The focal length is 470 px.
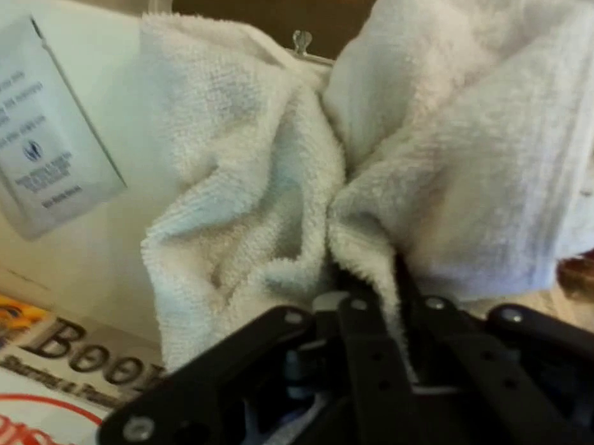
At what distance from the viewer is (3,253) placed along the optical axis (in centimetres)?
22.7

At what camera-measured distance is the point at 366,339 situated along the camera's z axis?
0.104 meters

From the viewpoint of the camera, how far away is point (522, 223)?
0.129m

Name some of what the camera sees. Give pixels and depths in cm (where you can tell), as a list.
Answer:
- towel [471, 153]
- flat packet [34, 134]: 20.2 cm

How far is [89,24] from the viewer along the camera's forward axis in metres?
0.181

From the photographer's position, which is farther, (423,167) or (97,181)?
(97,181)

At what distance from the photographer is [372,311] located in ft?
0.408

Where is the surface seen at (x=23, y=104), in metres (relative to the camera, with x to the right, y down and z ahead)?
(-0.117, -0.051, 0.198)

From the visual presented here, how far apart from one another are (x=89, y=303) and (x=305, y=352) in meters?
0.148

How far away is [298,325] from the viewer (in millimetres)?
116

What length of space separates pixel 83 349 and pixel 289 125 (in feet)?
0.461

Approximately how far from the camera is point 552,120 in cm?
12.1

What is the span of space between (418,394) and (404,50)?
0.096 m

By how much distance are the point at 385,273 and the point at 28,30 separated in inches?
6.69

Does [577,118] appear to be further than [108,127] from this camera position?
No

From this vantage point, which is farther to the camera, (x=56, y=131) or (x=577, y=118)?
(x=56, y=131)

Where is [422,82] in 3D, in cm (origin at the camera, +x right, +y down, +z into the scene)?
(3.6, -4.1, 13.7)

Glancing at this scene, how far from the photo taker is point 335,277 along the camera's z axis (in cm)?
15.1
